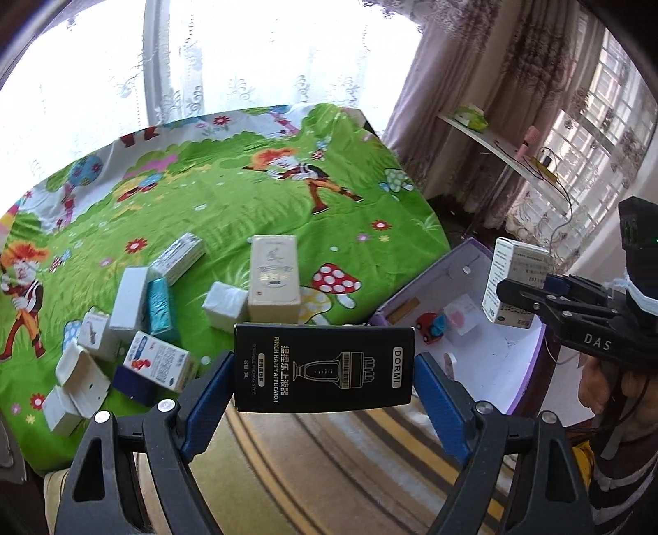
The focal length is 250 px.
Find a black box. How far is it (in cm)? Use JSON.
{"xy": [288, 368], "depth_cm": 9.9}
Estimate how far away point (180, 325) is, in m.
0.259
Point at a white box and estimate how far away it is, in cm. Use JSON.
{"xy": [275, 298], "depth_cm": 24.4}
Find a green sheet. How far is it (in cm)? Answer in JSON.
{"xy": [229, 177], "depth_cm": 43.7}
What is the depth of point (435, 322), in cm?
39.7
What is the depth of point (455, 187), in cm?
153.3
